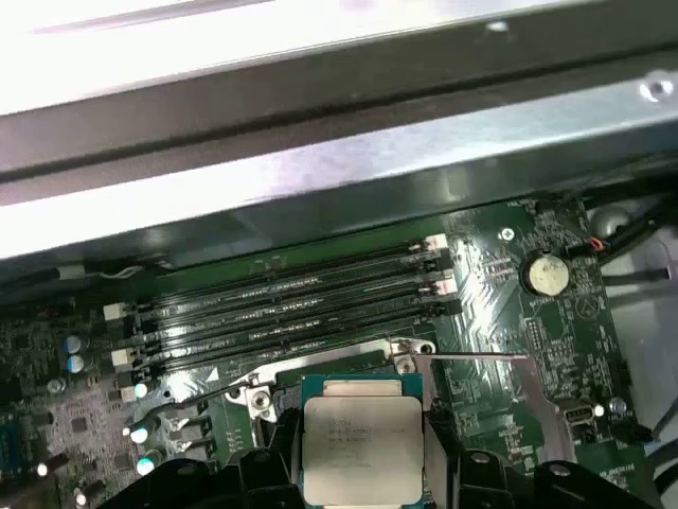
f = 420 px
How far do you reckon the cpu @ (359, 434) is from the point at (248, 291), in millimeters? About 88 millimeters
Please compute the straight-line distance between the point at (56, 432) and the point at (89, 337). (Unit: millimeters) About 47 millimeters
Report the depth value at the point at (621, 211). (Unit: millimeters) About 223 millimeters
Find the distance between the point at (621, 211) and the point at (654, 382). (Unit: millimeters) About 94 millimeters
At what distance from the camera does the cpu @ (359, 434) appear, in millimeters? About 150 millimeters
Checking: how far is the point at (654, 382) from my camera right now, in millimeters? About 224 millimeters
